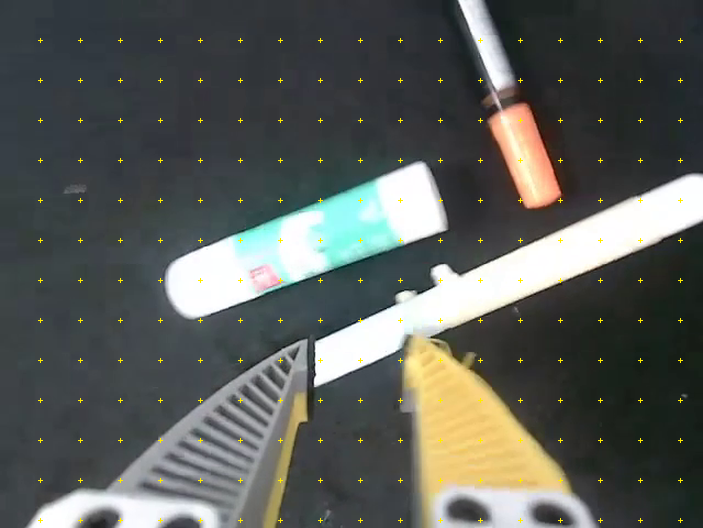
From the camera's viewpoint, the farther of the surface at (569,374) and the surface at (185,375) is the surface at (185,375).
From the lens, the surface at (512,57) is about 0.147 metres away.
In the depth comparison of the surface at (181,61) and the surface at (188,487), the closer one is the surface at (188,487).
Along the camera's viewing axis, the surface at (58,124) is 0.195 metres out.
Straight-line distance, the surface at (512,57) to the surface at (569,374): 0.097 metres.
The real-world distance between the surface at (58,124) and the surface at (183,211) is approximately 0.066 metres.
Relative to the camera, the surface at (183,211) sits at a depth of 0.179 metres.
